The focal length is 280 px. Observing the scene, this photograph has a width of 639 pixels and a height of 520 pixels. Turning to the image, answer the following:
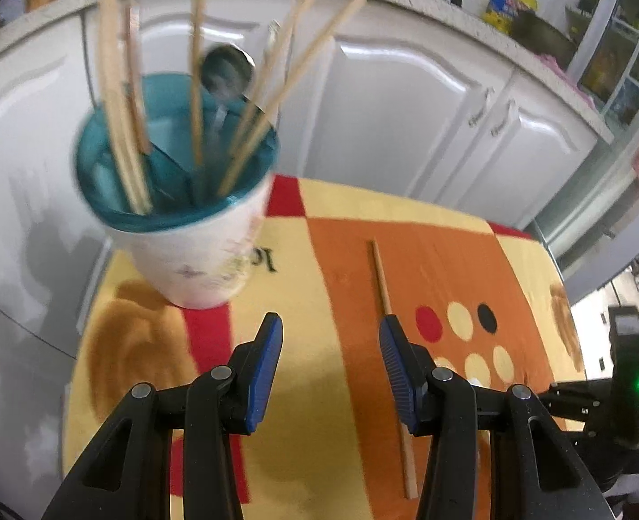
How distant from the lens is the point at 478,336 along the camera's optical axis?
0.773 feet

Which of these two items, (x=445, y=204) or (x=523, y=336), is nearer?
(x=523, y=336)

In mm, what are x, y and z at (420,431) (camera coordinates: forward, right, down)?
(64, 29, 49)

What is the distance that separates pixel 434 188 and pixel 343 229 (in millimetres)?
516

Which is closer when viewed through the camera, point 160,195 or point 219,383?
point 219,383

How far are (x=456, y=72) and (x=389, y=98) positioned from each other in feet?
0.505

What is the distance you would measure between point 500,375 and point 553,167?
732 mm

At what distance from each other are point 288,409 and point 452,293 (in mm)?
193

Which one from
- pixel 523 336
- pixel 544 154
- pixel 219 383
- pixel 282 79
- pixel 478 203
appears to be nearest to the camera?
pixel 219 383

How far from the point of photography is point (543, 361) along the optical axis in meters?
0.230

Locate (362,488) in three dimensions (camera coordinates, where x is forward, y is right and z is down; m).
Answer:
(0.146, 0.029, 0.164)

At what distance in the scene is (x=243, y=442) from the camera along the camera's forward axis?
0.505 feet

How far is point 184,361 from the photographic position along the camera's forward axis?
0.579 feet

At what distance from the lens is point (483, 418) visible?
62 millimetres

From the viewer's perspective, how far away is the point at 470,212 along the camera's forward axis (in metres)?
0.751

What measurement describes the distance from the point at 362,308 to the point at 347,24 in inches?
17.86

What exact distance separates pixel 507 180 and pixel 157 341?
849 millimetres

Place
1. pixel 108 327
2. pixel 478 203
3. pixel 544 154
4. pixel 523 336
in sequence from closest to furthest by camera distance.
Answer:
1. pixel 108 327
2. pixel 523 336
3. pixel 544 154
4. pixel 478 203

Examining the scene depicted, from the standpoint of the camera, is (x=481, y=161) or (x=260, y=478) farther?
(x=481, y=161)

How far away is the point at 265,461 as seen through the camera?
14.9 centimetres

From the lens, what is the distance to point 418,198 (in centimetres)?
71.2

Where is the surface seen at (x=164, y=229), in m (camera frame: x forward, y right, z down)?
(0.106, -0.067, -0.013)

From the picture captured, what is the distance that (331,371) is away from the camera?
19.6 centimetres
